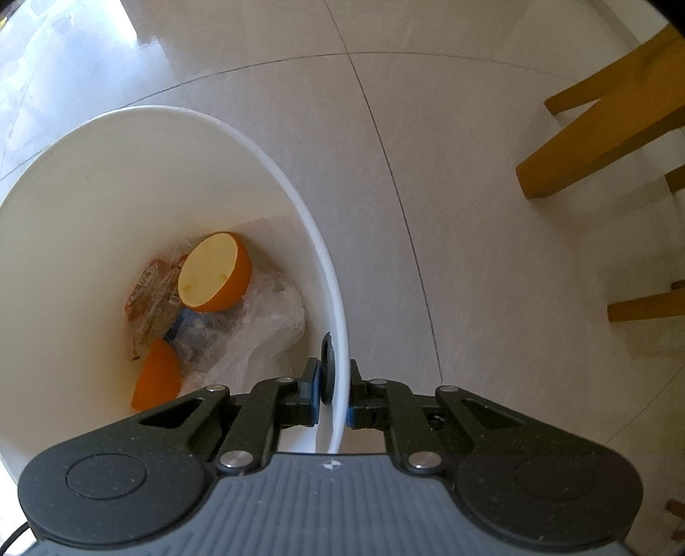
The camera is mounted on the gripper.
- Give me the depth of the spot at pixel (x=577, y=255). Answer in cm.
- 38.5 cm
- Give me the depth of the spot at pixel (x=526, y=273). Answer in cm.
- 37.0 cm
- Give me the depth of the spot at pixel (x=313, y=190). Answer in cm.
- 35.6 cm
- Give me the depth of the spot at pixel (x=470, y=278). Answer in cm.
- 36.0 cm
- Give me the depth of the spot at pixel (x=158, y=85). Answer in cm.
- 35.9 cm
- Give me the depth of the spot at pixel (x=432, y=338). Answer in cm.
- 34.6 cm
